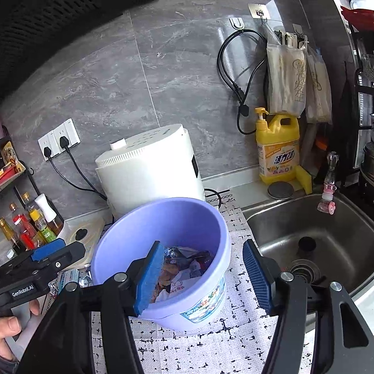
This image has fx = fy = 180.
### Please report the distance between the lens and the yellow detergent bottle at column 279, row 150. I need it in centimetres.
45.6

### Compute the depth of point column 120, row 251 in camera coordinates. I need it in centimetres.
26.9

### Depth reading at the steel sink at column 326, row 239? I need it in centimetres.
41.8

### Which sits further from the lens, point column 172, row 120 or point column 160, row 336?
point column 172, row 120

